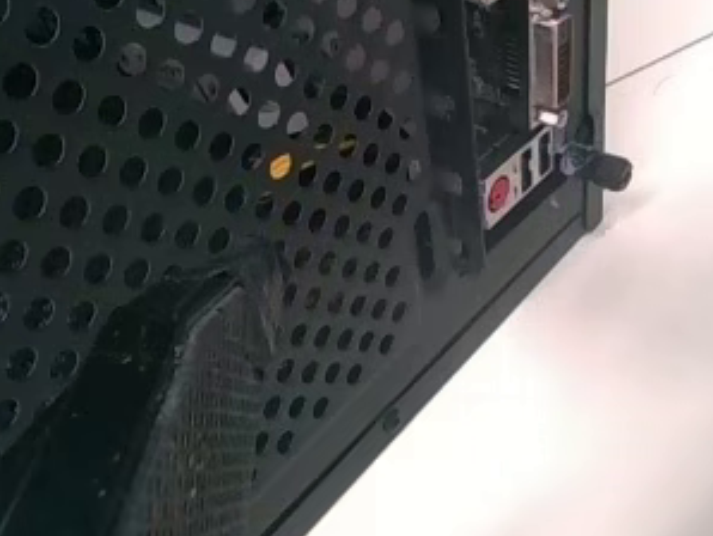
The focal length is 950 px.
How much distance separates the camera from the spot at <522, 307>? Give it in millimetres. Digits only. 244
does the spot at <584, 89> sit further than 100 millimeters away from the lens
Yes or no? Yes
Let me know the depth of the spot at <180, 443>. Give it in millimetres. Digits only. 75
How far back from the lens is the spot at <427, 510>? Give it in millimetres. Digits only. 207
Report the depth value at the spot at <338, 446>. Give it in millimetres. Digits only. 199
